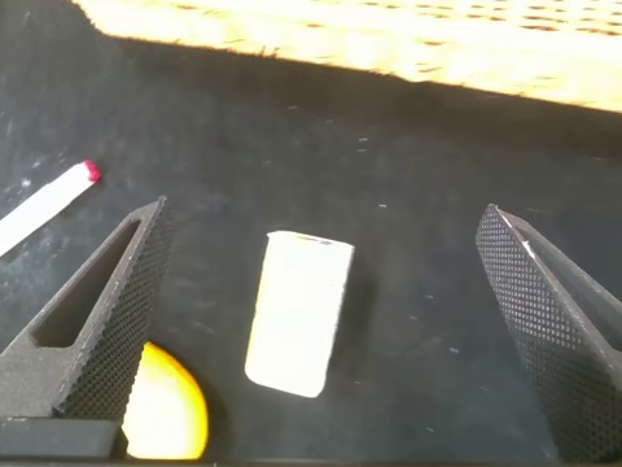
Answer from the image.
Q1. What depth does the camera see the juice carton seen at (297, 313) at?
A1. Around 21.5 cm

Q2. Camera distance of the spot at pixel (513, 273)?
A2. Around 11.0 cm

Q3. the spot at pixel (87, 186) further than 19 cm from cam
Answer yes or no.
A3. Yes

